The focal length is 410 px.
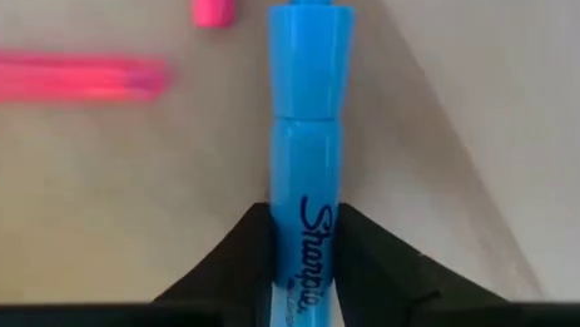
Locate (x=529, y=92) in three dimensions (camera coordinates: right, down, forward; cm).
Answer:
(6.2, -1.9, 10.8)

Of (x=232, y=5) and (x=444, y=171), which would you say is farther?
(x=444, y=171)

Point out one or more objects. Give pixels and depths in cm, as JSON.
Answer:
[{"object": "blue marker", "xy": [308, 114], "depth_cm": 8.6}]

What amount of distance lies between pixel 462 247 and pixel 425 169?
0.092 ft

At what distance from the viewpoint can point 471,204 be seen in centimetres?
11.7

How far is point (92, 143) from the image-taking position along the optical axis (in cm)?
10.3

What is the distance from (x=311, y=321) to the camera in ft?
0.312

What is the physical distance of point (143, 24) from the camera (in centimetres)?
9.4

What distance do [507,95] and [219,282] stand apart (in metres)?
0.088

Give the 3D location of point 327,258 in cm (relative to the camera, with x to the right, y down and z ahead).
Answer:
(0.8, 2.2, 9.4)

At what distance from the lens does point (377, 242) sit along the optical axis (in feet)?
0.269

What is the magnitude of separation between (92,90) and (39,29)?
2.0cm

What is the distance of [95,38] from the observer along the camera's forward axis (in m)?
0.094

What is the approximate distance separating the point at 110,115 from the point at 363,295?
74mm

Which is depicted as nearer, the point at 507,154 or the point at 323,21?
the point at 323,21

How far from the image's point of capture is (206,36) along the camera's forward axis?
9.6 centimetres

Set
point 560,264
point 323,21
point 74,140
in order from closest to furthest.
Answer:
point 323,21 → point 74,140 → point 560,264

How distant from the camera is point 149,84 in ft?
0.313
